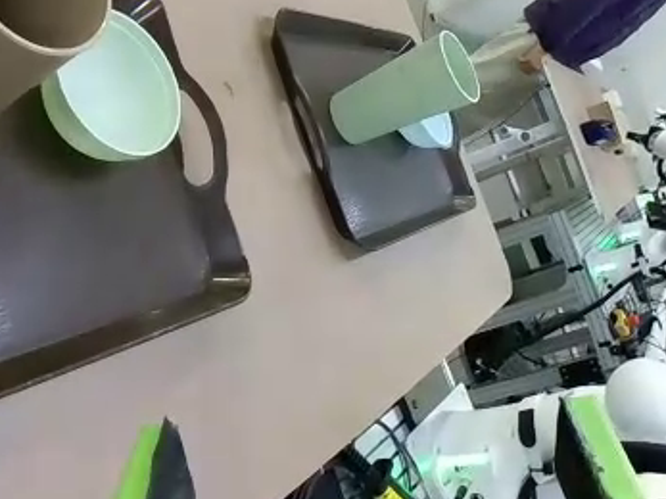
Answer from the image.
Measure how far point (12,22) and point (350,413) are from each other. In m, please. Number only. 0.465
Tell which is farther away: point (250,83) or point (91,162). point (250,83)
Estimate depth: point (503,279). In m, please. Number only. 1.106
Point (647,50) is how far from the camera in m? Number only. 4.335
